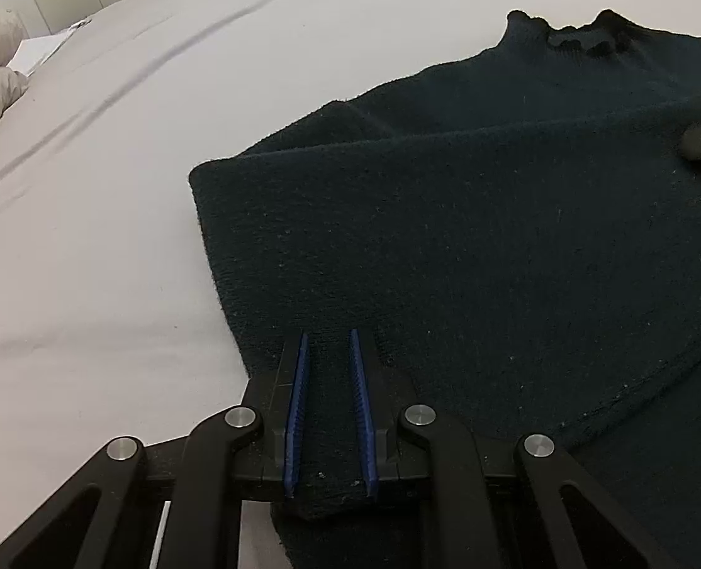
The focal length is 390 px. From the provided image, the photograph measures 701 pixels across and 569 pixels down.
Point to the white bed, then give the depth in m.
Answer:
(88, 240), 0.221 m

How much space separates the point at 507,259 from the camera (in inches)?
5.89

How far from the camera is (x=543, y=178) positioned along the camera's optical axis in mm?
164

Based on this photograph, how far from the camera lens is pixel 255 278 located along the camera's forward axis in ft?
0.55

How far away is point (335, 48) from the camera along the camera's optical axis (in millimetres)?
293

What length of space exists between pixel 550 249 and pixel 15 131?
70.1cm

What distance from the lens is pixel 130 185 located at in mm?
242

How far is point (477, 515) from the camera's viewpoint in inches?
2.30

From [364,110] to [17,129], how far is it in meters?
0.59

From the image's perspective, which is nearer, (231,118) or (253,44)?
(231,118)

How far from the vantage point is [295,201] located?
0.591 feet

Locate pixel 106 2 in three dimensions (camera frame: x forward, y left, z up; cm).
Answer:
(153.0, 147.3, 166.5)

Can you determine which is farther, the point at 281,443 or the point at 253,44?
the point at 253,44

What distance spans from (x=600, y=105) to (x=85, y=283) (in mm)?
339

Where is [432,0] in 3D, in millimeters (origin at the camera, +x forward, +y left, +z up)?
(331, -94, 303)

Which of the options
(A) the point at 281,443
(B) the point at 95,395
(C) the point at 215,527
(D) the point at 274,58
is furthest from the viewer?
(D) the point at 274,58

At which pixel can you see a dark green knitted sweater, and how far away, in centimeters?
(497,240), 15.5 centimeters

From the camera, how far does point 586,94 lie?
19.3 centimetres

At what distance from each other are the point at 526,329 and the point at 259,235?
0.403ft
